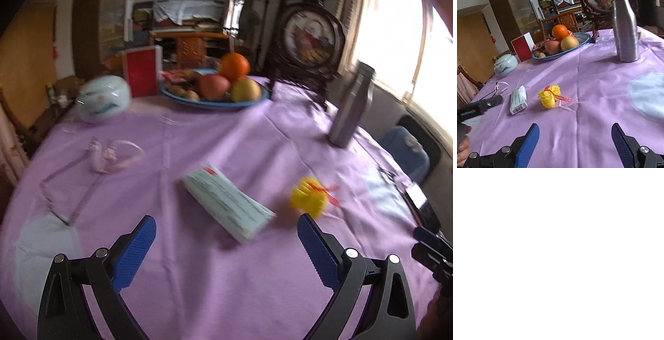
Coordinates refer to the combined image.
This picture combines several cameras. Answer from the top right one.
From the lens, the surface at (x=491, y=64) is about 2.258 m away.
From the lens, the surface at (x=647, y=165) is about 0.047 m away.
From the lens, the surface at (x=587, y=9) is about 0.491 m away.
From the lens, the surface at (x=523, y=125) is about 0.257 m away.
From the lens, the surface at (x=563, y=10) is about 4.219 m away.
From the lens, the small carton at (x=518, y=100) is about 0.306 m away.
